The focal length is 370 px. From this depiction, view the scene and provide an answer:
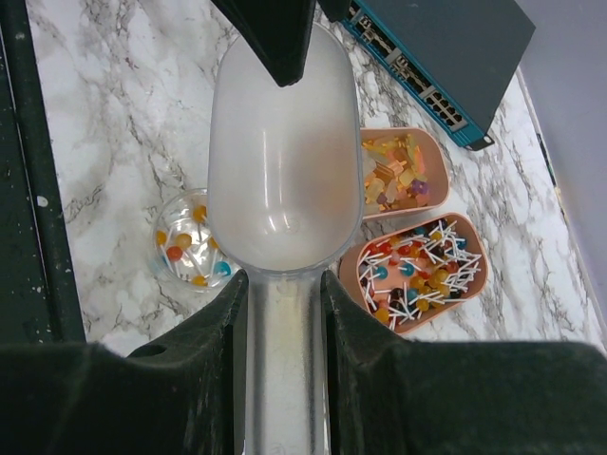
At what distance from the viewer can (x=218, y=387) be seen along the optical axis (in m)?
0.072

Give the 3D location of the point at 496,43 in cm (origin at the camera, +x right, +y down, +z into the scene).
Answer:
(29.6, -28.3, 56.5)

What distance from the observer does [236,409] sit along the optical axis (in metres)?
0.086

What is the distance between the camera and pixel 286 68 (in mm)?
148

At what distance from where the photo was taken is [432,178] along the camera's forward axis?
46.8 centimetres

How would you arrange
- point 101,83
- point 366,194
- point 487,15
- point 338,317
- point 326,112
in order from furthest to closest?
point 487,15, point 366,194, point 101,83, point 326,112, point 338,317

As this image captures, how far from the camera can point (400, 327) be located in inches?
15.44

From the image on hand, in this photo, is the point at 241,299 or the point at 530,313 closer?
the point at 241,299

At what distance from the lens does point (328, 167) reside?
13.4 centimetres

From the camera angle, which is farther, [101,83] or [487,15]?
[487,15]

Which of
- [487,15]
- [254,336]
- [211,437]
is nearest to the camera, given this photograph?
[211,437]

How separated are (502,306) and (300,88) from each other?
49.0 cm

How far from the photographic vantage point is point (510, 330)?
0.507 metres

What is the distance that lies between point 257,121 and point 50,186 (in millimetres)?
261

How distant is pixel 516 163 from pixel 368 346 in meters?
0.631

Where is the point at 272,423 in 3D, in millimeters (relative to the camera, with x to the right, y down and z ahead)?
(-10, 63, 120)

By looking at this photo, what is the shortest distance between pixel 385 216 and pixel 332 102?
277 mm

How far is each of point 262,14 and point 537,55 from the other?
695 mm

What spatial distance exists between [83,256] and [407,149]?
360mm

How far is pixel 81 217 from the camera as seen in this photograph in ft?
1.025

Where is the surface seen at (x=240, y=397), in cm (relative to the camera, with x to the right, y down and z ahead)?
(-1.6, 4.2, 9.2)

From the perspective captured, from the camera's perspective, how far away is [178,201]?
0.350 metres

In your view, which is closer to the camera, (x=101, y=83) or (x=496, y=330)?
(x=101, y=83)
